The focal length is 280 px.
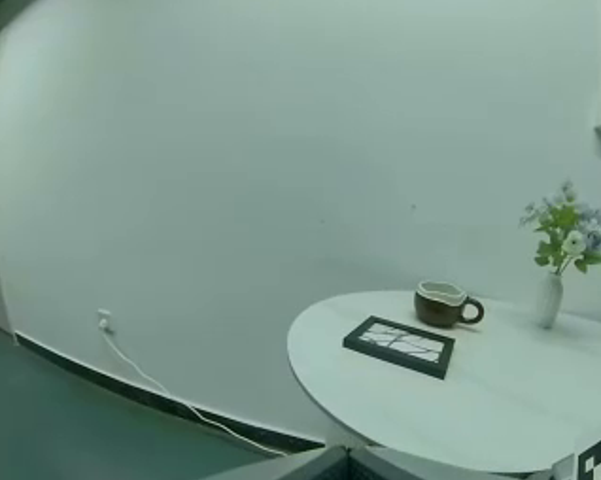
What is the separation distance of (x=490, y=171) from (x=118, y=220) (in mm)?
1241

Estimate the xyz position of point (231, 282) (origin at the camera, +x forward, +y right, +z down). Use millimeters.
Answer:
(915, -224, 132)

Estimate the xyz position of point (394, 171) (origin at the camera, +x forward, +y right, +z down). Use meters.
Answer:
(0.736, 0.240, -0.188)

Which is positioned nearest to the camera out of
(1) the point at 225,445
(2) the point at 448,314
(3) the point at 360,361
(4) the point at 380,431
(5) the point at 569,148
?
(4) the point at 380,431

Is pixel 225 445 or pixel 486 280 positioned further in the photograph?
pixel 225 445

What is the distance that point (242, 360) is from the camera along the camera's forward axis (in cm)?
94.0

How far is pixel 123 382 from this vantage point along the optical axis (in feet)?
3.839

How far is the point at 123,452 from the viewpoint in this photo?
86.4 cm

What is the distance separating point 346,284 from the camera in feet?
2.623

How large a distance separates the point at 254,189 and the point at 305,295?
34.7 centimetres

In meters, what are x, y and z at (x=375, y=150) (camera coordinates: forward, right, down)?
(0.746, 0.190, -0.242)

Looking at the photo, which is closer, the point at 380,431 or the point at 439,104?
the point at 380,431

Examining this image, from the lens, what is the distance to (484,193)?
2.190 feet

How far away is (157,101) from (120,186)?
1.090ft

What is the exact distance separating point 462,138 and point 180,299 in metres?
1.016

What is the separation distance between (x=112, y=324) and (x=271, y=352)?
77.5cm

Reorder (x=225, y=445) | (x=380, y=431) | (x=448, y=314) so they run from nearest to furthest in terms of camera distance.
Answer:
(x=380, y=431) → (x=448, y=314) → (x=225, y=445)

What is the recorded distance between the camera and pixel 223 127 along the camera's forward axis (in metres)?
0.872

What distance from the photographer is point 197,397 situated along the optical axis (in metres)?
1.039

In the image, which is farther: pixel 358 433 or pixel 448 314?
pixel 448 314

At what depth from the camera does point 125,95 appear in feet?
3.220

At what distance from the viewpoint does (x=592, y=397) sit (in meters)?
0.236

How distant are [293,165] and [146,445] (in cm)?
119.9
